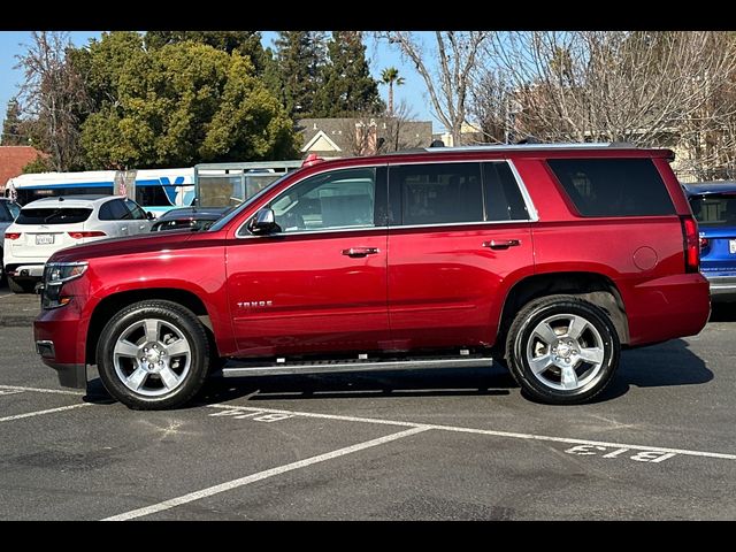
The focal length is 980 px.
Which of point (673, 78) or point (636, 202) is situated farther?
point (673, 78)

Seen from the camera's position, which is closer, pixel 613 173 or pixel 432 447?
pixel 432 447

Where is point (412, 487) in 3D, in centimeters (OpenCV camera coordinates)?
(25, 120, 561)

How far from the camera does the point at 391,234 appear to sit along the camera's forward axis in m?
7.60

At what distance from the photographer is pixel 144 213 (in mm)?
19281

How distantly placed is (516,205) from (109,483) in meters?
3.78

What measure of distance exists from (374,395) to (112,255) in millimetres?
2427

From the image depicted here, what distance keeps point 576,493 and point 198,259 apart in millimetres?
3504

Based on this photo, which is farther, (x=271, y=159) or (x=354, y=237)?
(x=271, y=159)

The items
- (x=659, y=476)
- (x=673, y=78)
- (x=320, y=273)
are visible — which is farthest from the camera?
(x=673, y=78)

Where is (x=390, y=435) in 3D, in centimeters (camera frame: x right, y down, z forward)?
(16, 111, 684)

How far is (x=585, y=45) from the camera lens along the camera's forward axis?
23.0 meters

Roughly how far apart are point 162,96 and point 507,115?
3240 centimetres

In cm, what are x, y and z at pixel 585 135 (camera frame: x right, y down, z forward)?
(533, -345, 2403)

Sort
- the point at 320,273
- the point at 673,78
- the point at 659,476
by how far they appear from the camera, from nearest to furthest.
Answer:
the point at 659,476 < the point at 320,273 < the point at 673,78

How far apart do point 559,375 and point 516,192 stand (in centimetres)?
148

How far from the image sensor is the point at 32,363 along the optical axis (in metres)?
10.1

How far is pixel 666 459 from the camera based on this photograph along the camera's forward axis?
613 cm

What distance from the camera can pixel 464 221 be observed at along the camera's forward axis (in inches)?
303

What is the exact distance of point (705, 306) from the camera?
7770 mm

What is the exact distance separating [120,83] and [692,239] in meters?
49.0

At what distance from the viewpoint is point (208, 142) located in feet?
177

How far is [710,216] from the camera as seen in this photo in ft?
37.7
